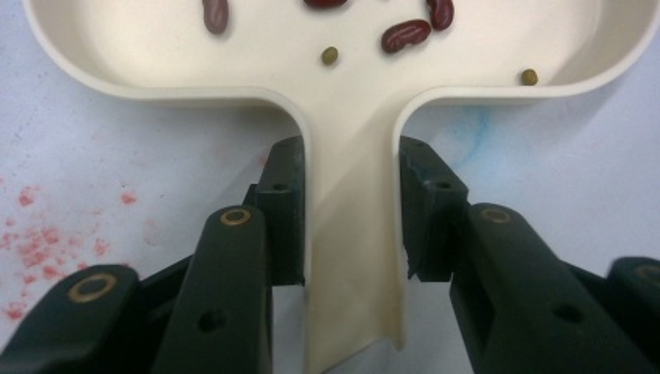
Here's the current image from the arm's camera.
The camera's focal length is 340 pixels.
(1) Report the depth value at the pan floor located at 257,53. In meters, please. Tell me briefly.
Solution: Roughly 0.102 m from the viewpoint.
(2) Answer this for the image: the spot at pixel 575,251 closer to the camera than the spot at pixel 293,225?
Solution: no
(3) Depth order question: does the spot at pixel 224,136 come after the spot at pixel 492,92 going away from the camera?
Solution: yes
